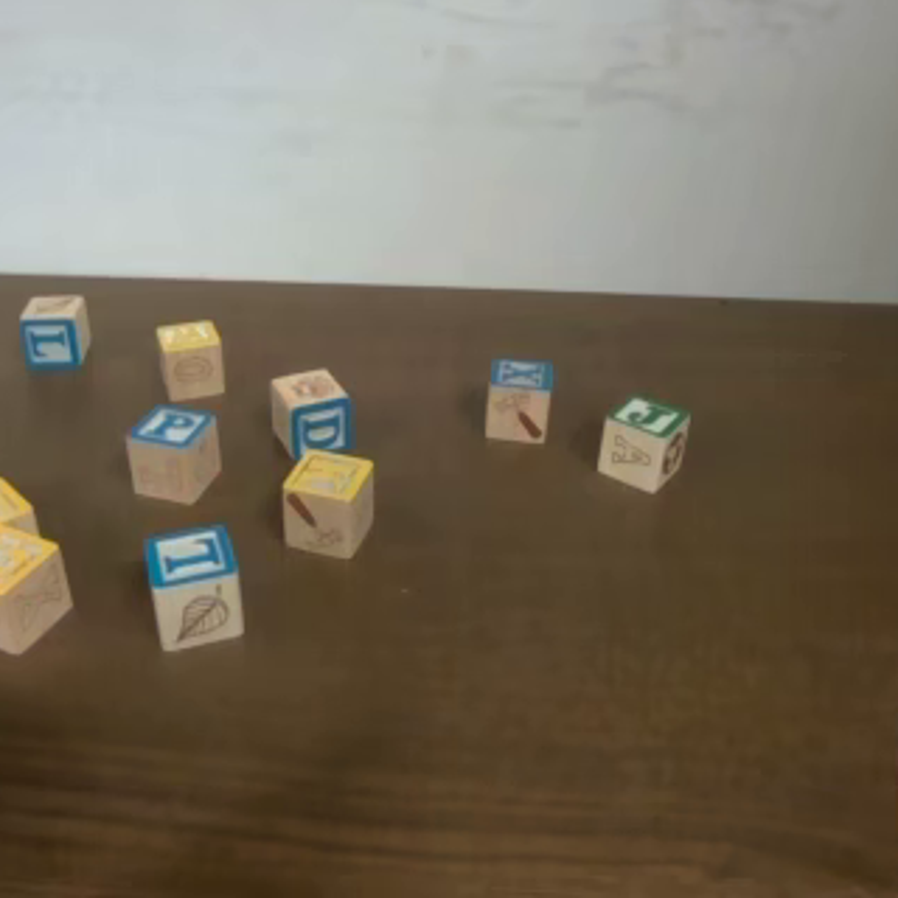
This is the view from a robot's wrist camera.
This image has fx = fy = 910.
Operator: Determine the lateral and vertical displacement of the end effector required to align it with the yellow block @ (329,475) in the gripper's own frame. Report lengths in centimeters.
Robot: 2.8 to the left and 11.7 down
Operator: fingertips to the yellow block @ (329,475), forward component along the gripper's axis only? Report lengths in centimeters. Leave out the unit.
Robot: 25.5
